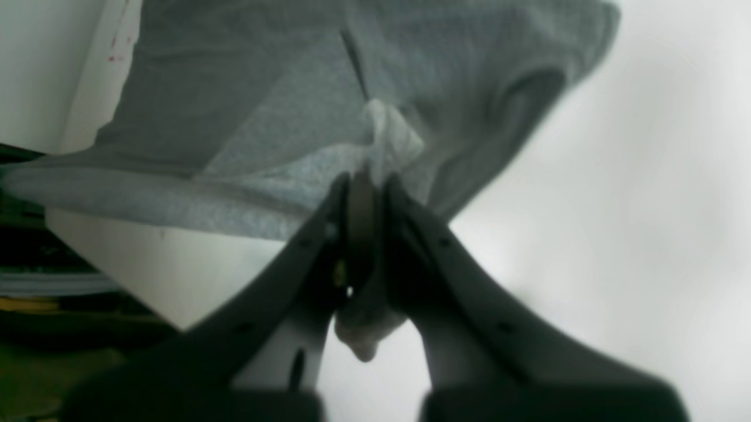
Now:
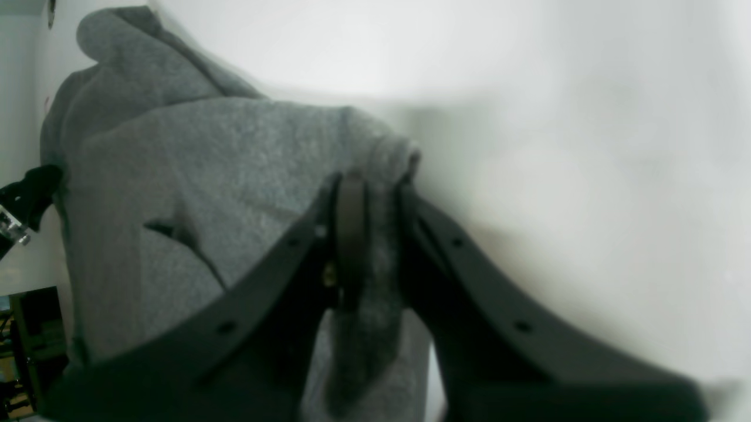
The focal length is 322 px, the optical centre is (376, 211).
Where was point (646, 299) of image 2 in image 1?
[594, 203]
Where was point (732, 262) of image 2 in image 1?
[635, 190]
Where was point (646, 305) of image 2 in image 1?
[593, 206]
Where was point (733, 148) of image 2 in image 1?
[650, 143]
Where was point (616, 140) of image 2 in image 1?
[604, 129]
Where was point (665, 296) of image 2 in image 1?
[603, 202]
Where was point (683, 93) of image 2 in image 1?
[638, 115]
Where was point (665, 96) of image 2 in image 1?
[631, 115]
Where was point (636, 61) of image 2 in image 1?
[624, 97]
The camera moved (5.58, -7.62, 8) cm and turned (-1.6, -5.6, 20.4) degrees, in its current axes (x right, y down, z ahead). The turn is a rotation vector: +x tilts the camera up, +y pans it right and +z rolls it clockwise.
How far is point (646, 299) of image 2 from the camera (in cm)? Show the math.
Match in image 1: (594, 203)
Lens distortion: small
Without the rotation = (594, 203) rotated by (1.6, 5.6, -20.4) degrees = (624, 106)
Parallax in y = 106 − 299 = -193 px
Pixels from centre = 106 − 211 = -105 px
Depth = (focal length × move down − pixels from centre × move ahead) ÷ parallax = (322 × (-7.62) − (-105) × 8) ÷ (-193) = (-2453.64 − (-840)) ÷ (-193) = -1613.64 ÷ (-193) = 8.4 cm
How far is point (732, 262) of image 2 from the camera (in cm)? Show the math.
Match in image 1: (635, 190)
Lens distortion: too large to triangulate
Depth by eye ≈ 7.2 cm
